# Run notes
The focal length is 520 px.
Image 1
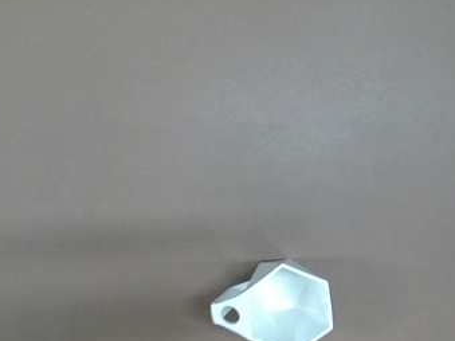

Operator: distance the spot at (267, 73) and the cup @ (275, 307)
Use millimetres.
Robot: 239
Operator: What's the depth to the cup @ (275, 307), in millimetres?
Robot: 512
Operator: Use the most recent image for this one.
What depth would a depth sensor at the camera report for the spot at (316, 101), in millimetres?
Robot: 543
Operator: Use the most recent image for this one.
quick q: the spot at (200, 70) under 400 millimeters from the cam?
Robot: No
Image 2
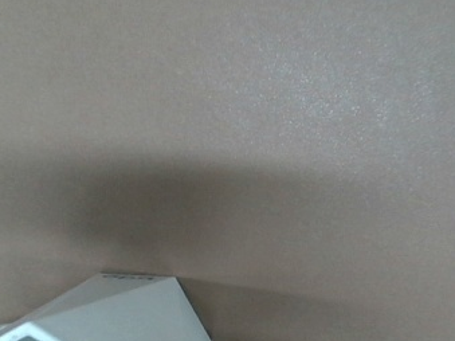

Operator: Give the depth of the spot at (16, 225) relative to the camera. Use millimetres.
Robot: 204
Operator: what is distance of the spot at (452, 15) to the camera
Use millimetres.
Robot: 187
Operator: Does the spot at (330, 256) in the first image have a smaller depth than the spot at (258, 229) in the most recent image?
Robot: No
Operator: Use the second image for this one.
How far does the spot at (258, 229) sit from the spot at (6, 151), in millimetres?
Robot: 101
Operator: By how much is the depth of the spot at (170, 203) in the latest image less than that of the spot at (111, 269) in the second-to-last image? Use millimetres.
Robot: 350
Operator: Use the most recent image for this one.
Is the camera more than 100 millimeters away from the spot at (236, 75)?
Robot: Yes
